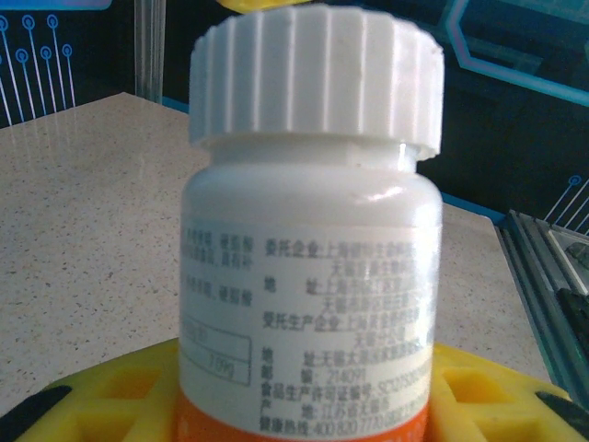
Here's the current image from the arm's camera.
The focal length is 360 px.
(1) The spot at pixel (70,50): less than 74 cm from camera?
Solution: Yes
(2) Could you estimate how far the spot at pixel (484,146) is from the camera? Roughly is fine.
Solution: Approximately 60 cm.
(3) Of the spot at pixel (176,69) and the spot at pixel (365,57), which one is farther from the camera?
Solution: That's the spot at pixel (176,69).
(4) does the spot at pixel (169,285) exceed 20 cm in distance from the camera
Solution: Yes
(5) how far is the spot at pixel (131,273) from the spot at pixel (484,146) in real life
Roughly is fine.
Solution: Straight line: 57 cm.
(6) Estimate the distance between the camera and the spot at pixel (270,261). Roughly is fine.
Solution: 5 cm from the camera.
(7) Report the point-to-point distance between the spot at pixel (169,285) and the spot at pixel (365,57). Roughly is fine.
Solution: They're about 32 cm apart.
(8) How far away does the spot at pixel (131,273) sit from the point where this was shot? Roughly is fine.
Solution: The depth is 33 cm.
